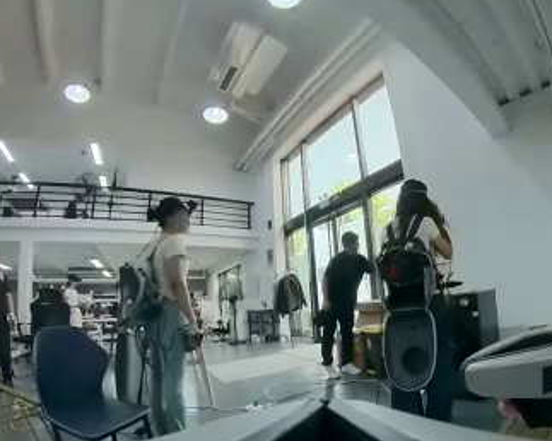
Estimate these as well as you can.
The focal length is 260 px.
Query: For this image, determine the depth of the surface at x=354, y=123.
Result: 4.38 m
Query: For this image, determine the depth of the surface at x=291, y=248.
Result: 5.67 m
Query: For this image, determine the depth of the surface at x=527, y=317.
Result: 1.51 m
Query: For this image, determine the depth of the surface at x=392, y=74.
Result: 3.40 m
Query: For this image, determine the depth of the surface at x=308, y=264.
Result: 5.02 m
